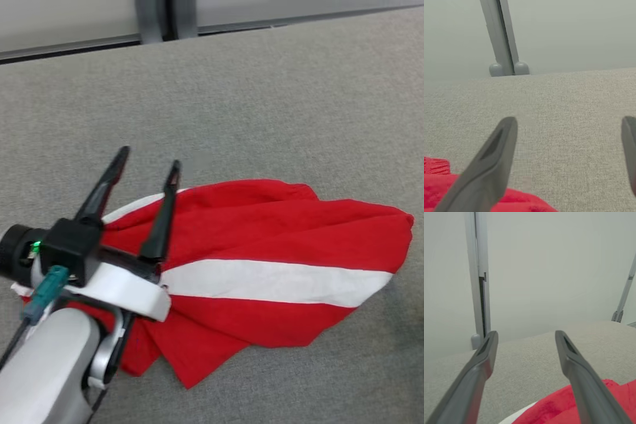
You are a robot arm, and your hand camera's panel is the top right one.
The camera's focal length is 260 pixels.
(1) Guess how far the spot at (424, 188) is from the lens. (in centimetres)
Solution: Depth: 17.9 centimetres.
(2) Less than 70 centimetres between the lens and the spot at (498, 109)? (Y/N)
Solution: Y
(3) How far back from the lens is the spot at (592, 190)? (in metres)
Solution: Approximately 0.208 metres.
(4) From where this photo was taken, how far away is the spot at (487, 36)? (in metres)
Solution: Maybe 0.709 metres.
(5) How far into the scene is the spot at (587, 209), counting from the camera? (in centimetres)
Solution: Maybe 19.5 centimetres.
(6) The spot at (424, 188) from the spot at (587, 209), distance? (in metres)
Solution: Around 0.115 metres.
